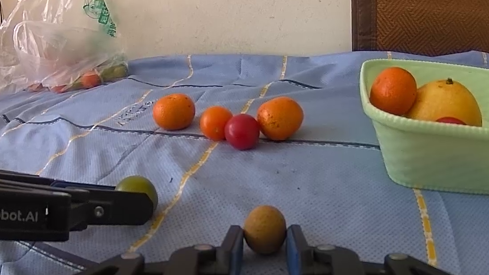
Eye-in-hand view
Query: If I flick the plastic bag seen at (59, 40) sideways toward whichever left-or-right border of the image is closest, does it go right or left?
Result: left
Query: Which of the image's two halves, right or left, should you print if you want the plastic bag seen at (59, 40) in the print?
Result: left
